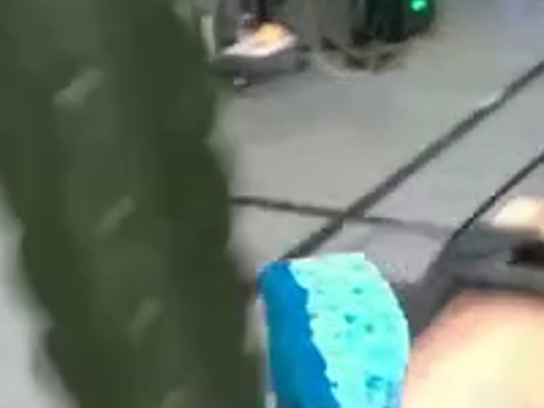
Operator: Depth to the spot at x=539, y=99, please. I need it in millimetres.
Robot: 3614 mm
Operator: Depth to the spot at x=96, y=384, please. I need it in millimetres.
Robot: 247 mm
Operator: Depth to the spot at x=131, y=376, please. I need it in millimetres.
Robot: 239 mm
